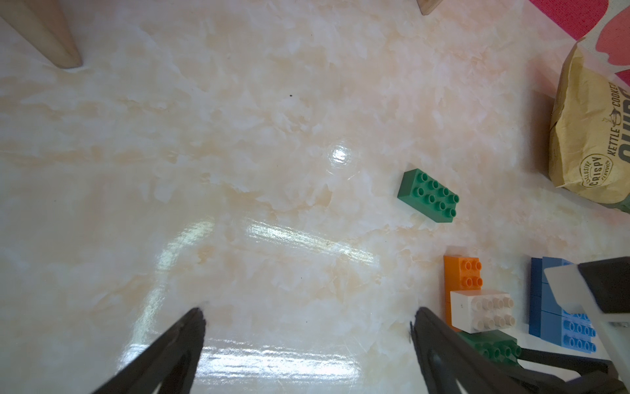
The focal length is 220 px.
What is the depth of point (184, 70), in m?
0.19
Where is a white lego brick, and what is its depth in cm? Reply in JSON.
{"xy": [480, 308], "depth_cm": 22.0}
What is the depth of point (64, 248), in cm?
14.7
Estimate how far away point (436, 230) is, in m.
0.26
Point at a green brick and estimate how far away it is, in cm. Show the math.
Pixel: (423, 192)
Opposite edges: (402, 180), (456, 213)
Apparent span = sqrt((456 - 402)**2 + (213 - 180)**2) = 63 px
True span ~ 6.8 cm
Depth = focal length * true span / apparent span = 220 * 6.8 / 63 = 23.7 cm
